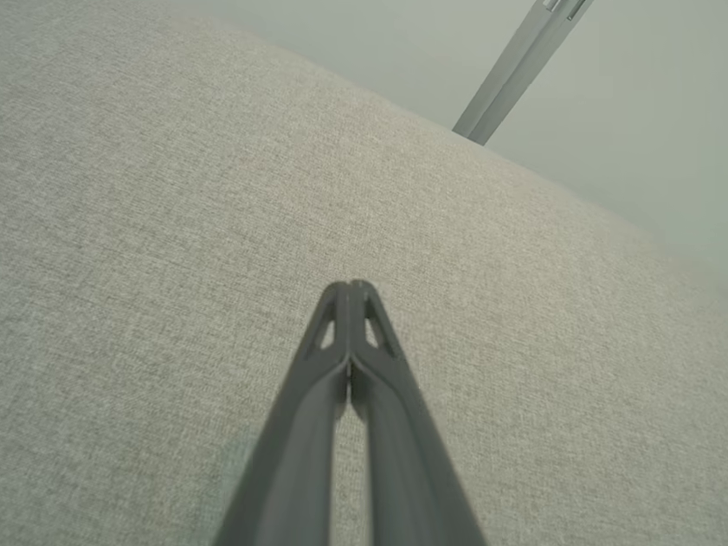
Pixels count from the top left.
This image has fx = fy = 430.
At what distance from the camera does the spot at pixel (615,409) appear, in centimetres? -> 22.7 cm
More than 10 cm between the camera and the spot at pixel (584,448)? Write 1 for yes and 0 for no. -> 1
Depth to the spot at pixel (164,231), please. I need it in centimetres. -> 16.9 cm
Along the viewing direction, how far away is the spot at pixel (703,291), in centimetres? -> 39.5 cm
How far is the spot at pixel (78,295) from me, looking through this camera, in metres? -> 0.139 m
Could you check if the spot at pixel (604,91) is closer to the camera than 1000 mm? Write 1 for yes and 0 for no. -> 1
